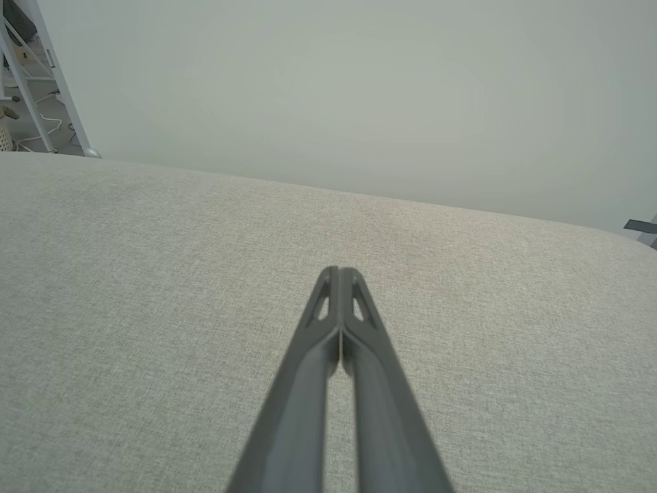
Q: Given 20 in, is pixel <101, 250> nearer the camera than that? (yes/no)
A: yes
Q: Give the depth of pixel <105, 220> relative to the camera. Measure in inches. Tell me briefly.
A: The range from the camera to pixel <105, 220> is 13.9 in.
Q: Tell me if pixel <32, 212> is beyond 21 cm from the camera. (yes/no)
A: yes
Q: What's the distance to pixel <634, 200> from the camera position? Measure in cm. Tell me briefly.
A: In this image, the depth of pixel <634, 200> is roughly 57.1 cm.
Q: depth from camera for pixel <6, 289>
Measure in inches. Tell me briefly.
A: The distance between the lens and pixel <6, 289> is 10.7 in.
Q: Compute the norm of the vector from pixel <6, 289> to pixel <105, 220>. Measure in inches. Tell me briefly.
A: From pixel <6, 289> to pixel <105, 220> it is 4.3 in.
